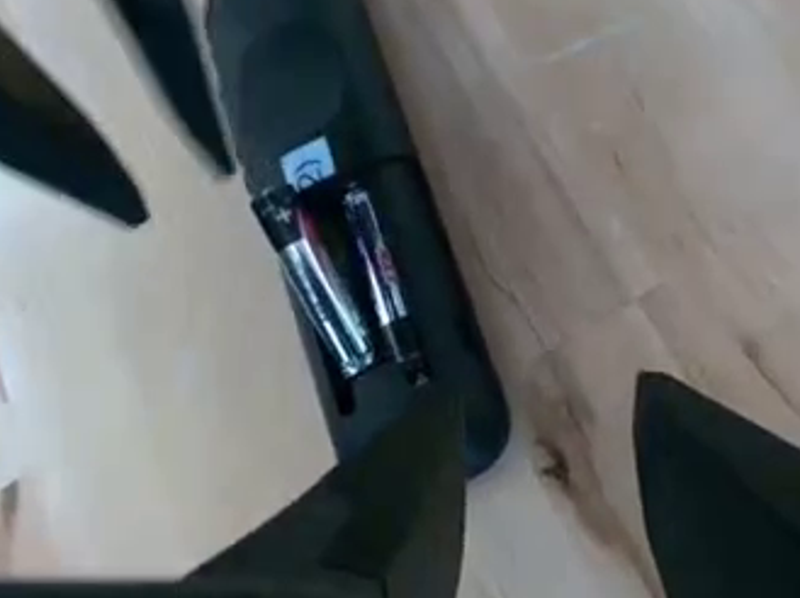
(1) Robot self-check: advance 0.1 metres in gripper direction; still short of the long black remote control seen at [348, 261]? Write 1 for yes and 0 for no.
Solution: 0
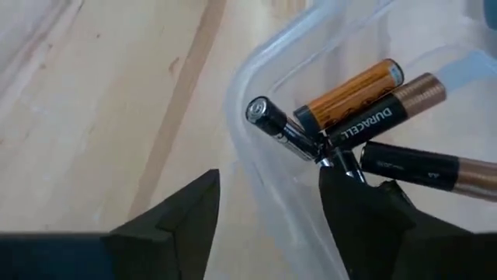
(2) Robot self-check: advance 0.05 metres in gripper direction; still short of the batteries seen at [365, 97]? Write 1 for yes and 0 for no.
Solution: 0
